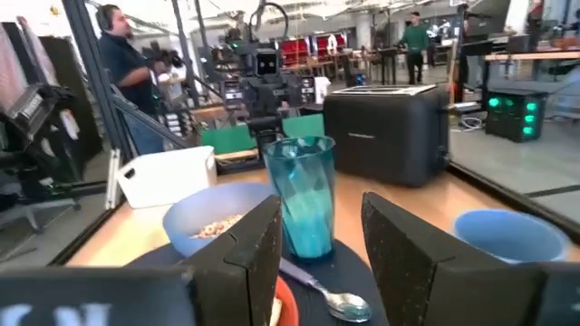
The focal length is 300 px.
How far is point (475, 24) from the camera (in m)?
3.517
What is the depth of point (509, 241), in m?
0.262
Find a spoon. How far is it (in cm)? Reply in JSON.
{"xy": [349, 308], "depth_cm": 30.6}
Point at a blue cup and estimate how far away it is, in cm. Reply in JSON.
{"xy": [299, 159], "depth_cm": 33.0}
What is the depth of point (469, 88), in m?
3.897
